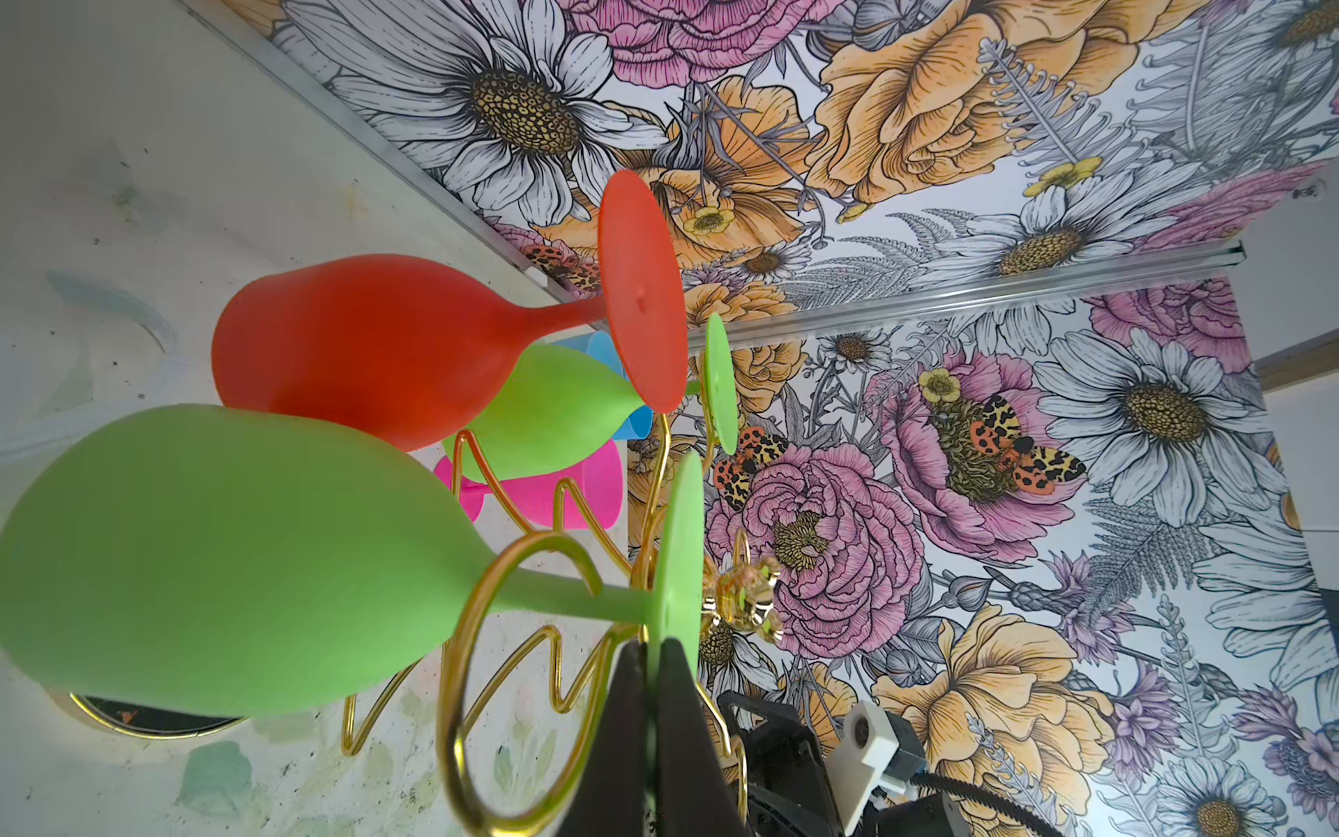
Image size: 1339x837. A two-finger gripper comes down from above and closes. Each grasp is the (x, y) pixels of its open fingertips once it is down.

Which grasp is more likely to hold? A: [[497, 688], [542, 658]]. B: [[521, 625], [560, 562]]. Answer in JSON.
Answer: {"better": "A", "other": "finger_hits_object"}

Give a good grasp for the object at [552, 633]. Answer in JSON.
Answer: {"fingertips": [[503, 690], [536, 642]]}

